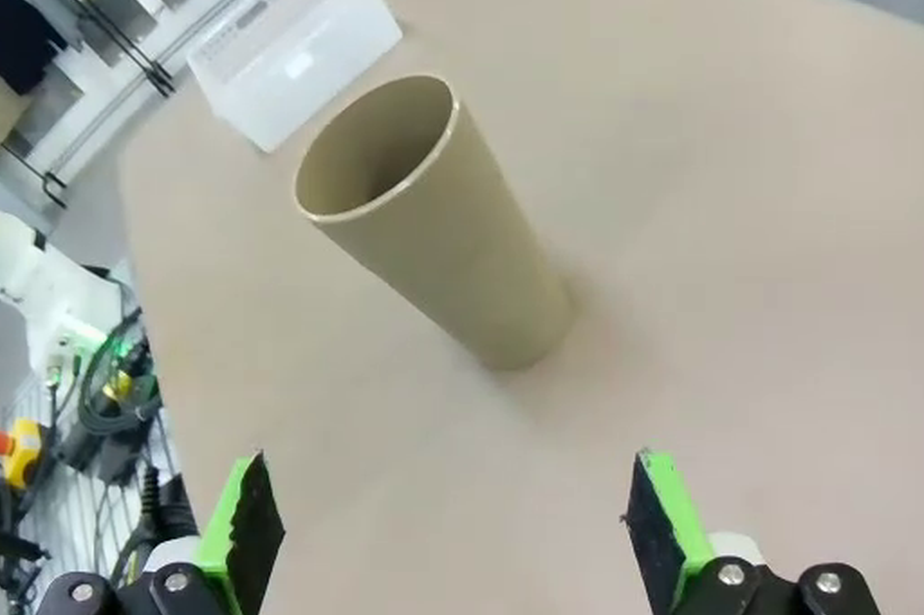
How far is the cup from where the picture was taken? I need it in centimetres.
Answer:
~25.9cm
how wide is the cup, more than 9.8cm? Write 1 for yes and 0 for no.
Answer:
0
